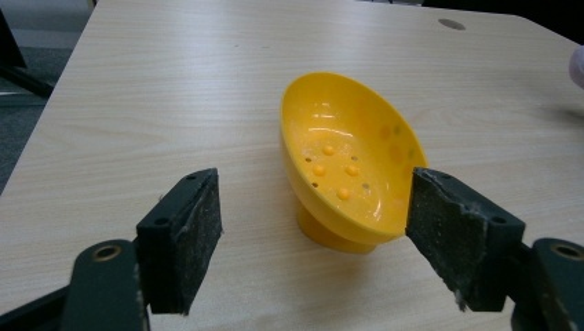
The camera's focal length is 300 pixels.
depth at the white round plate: white round plate not found
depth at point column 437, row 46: 44 centimetres
